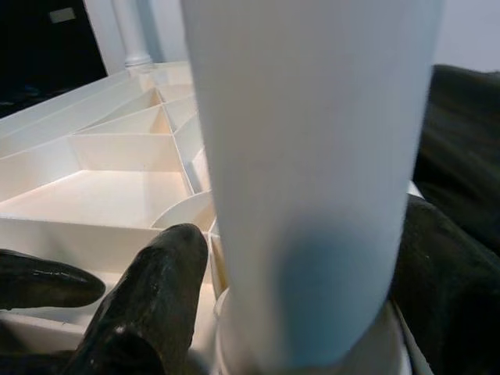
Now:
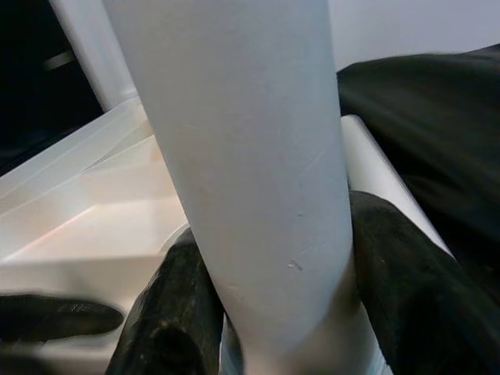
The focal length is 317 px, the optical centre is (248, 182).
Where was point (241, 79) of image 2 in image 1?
out of view
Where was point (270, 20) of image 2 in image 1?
out of view
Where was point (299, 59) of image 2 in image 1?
out of view
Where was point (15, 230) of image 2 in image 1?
out of view
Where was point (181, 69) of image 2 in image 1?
out of view
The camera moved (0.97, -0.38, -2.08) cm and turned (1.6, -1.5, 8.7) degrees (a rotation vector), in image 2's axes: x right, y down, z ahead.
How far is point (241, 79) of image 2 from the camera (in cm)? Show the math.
Same point in image 1: out of view, so can't triangulate
Estimated depth: about 5.0 cm
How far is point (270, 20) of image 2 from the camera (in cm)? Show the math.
Same point in image 1: out of view, so can't triangulate
Estimated depth: about 4.8 cm
